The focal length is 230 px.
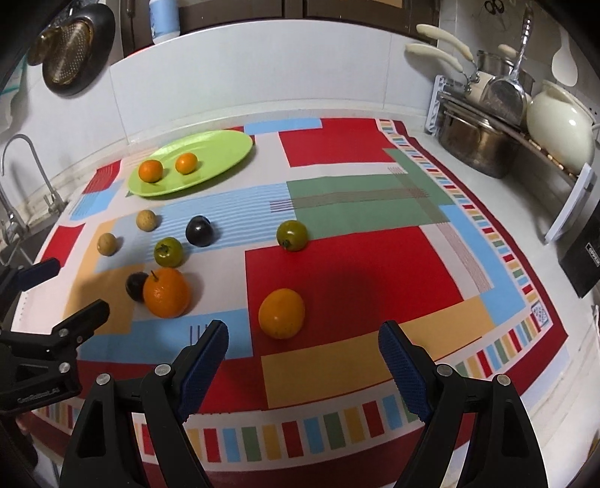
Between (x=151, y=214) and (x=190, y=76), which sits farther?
(x=190, y=76)

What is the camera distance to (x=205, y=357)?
0.268ft

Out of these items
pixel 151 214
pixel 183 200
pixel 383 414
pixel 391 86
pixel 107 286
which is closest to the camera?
pixel 383 414

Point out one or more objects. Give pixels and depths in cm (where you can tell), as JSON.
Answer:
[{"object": "steel pot", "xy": [476, 143], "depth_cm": 31.7}, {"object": "cream kettle", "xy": [559, 128]}, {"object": "green plate", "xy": [225, 150], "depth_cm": 33.7}, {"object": "tap", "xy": [56, 200]}, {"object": "dark box", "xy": [585, 259]}, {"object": "yellow-orange fruit", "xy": [282, 312], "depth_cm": 14.2}]

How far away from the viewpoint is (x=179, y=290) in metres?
0.151

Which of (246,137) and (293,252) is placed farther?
(246,137)

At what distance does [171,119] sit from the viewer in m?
0.355

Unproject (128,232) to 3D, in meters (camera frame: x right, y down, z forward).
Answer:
(-0.221, -0.033, 0.230)

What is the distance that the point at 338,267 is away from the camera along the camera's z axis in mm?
197

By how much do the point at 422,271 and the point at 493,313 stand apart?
0.089m

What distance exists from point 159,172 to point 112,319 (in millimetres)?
232

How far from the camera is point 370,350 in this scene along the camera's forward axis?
0.150 metres

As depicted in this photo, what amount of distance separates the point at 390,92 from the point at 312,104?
18.7 centimetres

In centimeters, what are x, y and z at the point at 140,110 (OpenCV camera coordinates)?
(-33.7, -30.5, 31.1)

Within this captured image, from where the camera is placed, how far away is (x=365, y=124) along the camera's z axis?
41.9 centimetres

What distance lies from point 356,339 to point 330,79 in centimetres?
47.1

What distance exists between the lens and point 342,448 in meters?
0.106

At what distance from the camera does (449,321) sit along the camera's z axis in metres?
0.161
